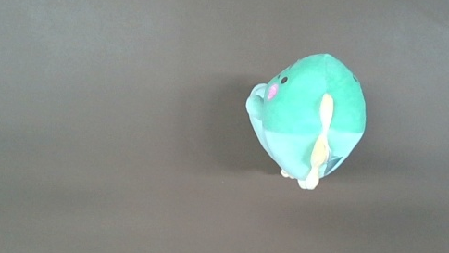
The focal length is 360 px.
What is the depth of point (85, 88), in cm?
49.8
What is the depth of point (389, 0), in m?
0.469
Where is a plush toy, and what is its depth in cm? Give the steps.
Location: (306, 114)
Edges: (281, 71), (343, 161)
Span in pixels = √((343 − 281)² + (161 − 71)²) = 109 px
Physical span ≈ 10.5 cm
Depth = focal length × physical span ÷ span in pixels = 360 × 10.5 ÷ 109 = 34.7 cm
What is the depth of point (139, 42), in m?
0.484
